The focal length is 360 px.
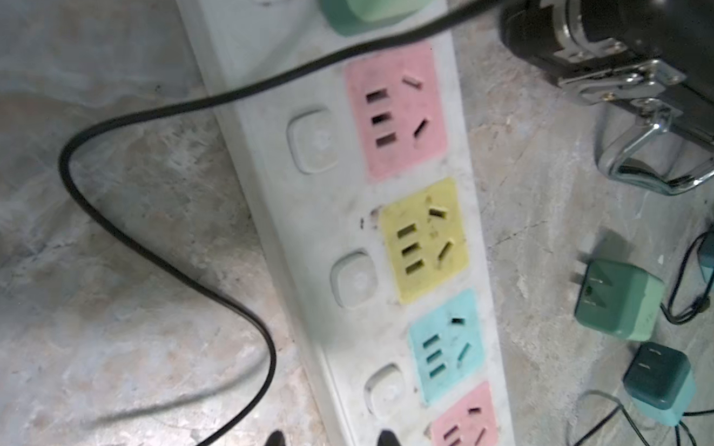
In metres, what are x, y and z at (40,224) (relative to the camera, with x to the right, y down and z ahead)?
(-0.089, 0.000, 0.095)

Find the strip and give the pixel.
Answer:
(315,142)

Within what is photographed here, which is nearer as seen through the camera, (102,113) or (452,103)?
(102,113)

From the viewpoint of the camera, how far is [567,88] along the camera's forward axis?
18.8cm

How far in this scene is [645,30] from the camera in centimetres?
13.6

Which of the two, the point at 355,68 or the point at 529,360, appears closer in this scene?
the point at 355,68

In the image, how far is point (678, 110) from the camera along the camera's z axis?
20.2 centimetres

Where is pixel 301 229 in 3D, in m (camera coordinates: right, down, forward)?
(-0.016, 0.002, 0.105)

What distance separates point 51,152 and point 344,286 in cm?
9.0

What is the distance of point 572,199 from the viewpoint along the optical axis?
8.79 inches

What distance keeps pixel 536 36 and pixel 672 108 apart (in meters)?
0.10

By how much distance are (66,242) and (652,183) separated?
31.4 cm

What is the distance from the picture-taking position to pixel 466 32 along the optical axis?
6.56 inches

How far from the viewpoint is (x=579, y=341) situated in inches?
9.73

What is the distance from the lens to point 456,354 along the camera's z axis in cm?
14.4

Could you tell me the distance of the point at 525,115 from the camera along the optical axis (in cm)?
19.3

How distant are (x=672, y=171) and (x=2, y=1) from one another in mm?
372

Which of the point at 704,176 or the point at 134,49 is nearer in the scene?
the point at 134,49
